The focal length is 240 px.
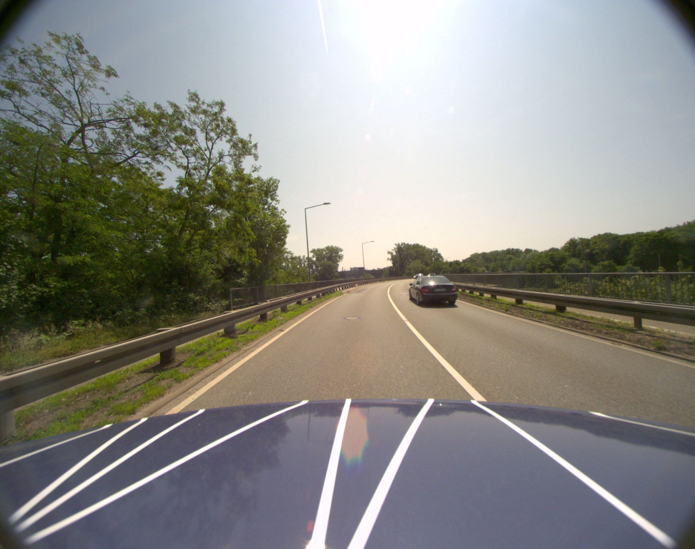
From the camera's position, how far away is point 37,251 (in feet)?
21.1

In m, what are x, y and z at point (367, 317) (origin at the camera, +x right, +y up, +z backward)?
(0.73, -1.59, -9.66)

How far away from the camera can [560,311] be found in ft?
22.7

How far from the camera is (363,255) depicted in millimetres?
51948

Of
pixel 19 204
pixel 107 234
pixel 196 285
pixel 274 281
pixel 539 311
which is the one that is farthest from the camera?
pixel 274 281

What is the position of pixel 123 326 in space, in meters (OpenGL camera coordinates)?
(-6.39, -1.39, -6.90)

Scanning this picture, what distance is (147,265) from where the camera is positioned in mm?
7808

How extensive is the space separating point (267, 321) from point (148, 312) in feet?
12.8

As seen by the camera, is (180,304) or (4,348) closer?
(4,348)

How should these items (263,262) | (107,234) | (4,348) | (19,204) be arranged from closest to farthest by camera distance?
(4,348) < (19,204) < (107,234) < (263,262)

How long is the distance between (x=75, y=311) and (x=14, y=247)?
191cm

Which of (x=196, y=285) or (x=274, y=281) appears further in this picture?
(x=274, y=281)

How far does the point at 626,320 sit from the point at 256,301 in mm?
13890

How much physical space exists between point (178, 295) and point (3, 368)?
5.57 meters

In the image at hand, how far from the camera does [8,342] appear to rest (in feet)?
15.3

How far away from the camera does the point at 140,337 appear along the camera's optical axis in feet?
22.1

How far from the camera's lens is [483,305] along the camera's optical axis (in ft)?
35.9

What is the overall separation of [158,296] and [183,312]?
103 centimetres

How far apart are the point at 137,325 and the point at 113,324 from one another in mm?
674

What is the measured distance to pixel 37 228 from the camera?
6567 millimetres

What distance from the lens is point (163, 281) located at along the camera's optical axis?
9471 millimetres

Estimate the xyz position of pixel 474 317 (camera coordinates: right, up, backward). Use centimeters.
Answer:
(460, -149, -897)

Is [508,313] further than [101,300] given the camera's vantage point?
Yes
